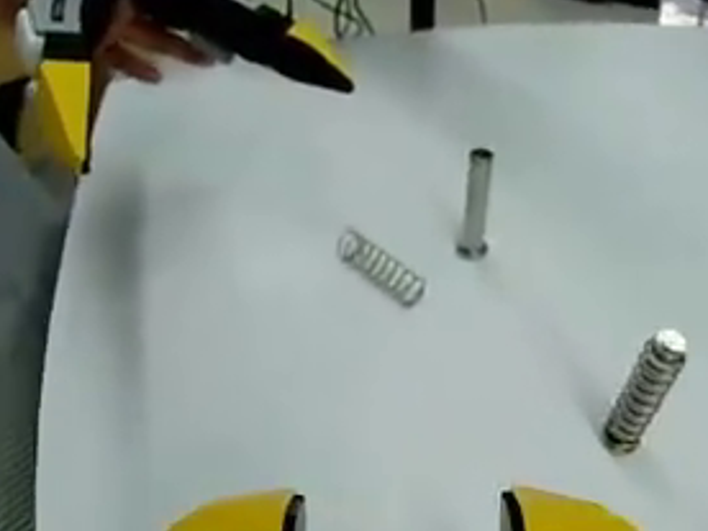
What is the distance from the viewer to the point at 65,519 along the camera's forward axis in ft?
0.55

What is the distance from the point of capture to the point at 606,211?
1.021ft

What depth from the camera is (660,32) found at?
0.69m

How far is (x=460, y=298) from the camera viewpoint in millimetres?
257

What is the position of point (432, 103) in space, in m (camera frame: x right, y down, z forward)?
(0.066, -0.139, 0.447)

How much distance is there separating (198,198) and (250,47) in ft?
0.36

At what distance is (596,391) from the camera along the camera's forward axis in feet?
0.68

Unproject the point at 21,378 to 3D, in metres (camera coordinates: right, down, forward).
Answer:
(-0.173, 0.058, 0.239)

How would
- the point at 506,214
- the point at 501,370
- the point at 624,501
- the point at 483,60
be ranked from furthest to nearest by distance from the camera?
the point at 483,60 > the point at 506,214 > the point at 501,370 > the point at 624,501

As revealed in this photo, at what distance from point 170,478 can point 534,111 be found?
0.39 m

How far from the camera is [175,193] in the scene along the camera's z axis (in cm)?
34.8

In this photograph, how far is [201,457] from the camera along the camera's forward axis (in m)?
0.19

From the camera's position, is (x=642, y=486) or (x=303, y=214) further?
(x=303, y=214)

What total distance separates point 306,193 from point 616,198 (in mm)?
201

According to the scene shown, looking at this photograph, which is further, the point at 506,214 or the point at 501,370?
the point at 506,214

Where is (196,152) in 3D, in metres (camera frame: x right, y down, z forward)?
(-0.121, -0.085, 0.396)

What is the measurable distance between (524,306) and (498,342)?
1.11 inches

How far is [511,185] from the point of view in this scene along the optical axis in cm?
33.6

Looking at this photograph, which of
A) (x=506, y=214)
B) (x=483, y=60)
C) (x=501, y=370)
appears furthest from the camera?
(x=483, y=60)

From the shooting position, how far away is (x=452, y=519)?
16.9cm

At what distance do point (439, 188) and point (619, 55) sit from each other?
422 millimetres

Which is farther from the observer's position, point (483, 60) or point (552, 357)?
point (483, 60)

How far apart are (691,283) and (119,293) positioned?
0.31 m
